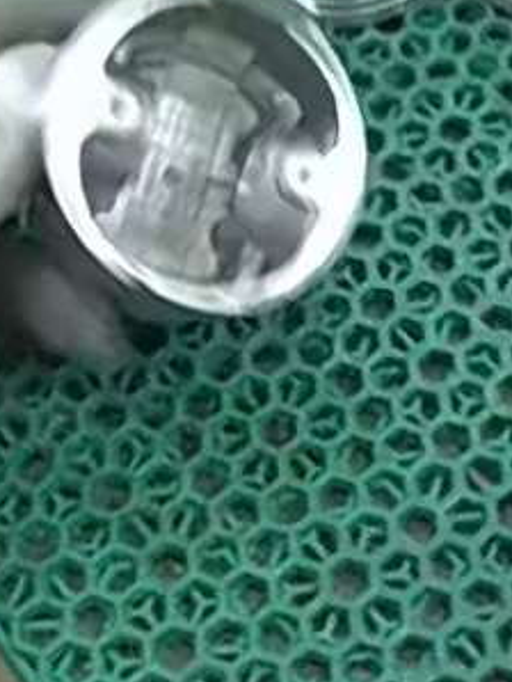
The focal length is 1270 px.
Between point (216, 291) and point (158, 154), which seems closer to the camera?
point (216, 291)

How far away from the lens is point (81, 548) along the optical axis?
302 millimetres

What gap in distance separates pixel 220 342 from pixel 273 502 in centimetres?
4.6

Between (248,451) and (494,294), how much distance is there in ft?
0.251

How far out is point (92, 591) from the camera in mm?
296

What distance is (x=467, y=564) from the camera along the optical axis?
0.293 metres

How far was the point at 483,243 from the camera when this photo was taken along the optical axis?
1.095 feet

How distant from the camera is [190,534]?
0.302 meters

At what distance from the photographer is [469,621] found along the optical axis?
0.286 m

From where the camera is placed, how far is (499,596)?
288 millimetres

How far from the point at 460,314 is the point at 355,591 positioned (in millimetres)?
78

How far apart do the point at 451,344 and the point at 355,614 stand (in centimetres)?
7.4

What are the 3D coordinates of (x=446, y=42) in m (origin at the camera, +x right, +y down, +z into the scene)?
(0.055, -0.085, 0.367)

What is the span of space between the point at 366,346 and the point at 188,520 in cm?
6.3

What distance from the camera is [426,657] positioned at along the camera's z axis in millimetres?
283

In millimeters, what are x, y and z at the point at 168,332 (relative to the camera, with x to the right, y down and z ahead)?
(-22, -2, 326)

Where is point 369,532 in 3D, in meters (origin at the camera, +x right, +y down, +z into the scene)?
(0.027, 0.045, 0.298)

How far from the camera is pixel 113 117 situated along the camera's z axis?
0.277 m

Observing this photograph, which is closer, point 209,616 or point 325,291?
point 209,616

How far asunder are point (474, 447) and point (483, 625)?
0.045 metres
